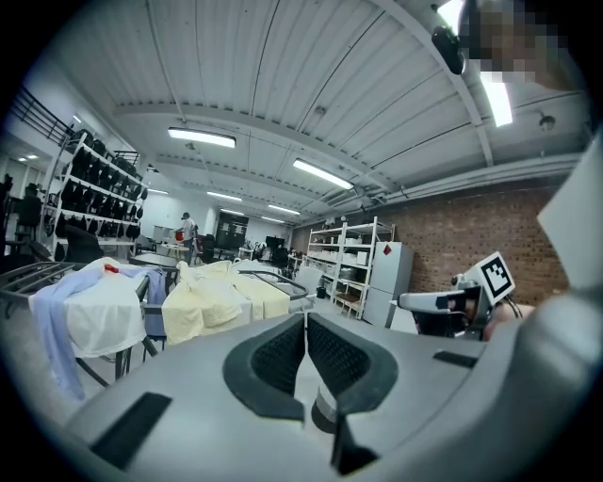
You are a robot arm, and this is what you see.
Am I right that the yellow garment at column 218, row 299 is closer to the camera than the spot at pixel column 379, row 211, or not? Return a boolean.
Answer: true
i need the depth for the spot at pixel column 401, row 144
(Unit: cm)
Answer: 163.5 cm
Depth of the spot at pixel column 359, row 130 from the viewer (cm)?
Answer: 163.9 cm
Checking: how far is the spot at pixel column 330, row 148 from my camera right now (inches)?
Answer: 82.7 in
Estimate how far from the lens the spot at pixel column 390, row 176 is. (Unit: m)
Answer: 2.531 m
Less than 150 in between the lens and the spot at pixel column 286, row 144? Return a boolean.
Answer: true
